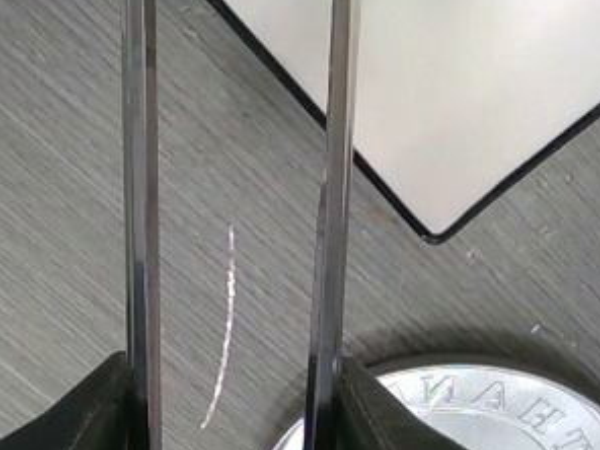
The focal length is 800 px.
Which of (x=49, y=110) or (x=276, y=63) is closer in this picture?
(x=276, y=63)

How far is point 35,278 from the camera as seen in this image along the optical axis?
25.9 cm

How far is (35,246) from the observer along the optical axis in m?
0.255

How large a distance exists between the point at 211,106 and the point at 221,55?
1.5 cm

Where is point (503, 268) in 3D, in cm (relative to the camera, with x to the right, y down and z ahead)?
(6.2, 1.4, 25.0)

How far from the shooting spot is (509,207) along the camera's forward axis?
242 millimetres

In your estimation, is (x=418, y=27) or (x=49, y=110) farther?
(x=49, y=110)

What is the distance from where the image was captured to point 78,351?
270 mm

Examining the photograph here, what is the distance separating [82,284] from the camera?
25.9 centimetres

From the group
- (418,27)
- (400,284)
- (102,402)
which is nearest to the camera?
(102,402)

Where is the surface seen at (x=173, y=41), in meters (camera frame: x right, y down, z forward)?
(-0.036, -0.052, 0.227)

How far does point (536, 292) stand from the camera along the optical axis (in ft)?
0.828

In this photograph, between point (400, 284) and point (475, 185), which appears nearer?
point (475, 185)

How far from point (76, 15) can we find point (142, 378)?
130 millimetres

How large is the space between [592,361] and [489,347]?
0.033 m

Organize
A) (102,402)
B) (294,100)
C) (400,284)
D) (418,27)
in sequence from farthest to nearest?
(400,284)
(294,100)
(418,27)
(102,402)

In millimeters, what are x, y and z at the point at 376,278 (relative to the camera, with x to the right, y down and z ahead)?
(24, 17, 253)

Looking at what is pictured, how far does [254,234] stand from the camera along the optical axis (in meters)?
0.249

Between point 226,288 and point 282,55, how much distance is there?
0.083 m

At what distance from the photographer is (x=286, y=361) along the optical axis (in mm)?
267

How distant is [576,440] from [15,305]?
19.5cm

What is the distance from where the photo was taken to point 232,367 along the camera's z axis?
10.61 inches

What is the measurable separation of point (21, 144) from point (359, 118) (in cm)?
10.5
